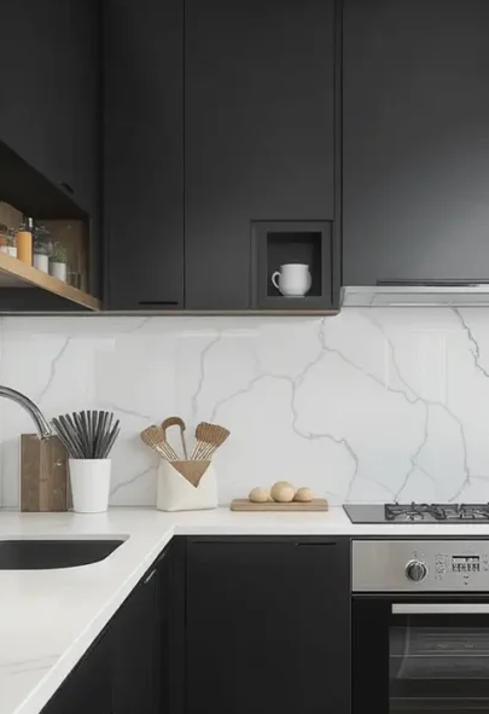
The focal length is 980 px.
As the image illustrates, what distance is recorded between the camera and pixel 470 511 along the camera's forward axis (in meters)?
3.04

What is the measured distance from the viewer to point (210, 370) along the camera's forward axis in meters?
3.38

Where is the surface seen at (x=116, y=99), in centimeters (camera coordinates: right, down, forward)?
(-40, -80, 312)

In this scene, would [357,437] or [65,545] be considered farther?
[357,437]

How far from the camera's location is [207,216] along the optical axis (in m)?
3.09

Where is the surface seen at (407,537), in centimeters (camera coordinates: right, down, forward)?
(47, 52, 278)

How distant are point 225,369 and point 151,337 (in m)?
0.27

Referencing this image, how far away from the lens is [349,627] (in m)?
2.79

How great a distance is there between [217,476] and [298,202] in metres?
0.97

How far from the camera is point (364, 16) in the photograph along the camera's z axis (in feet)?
10.1

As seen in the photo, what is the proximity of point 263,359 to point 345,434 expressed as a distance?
382 mm

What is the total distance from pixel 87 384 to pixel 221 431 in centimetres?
51

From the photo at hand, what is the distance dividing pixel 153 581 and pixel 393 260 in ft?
4.08

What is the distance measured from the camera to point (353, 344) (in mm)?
3373

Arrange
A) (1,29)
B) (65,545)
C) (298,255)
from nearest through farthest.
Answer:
(1,29)
(65,545)
(298,255)

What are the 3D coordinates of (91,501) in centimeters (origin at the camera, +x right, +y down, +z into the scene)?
(-48, 45, 307)

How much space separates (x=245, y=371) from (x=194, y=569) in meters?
0.81

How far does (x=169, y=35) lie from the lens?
10.2ft

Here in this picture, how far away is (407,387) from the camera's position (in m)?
3.36

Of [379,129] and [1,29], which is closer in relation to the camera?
[1,29]

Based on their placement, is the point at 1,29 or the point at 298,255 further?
the point at 298,255

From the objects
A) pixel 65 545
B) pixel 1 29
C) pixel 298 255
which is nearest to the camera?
pixel 1 29

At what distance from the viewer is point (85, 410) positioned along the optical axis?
11.1ft
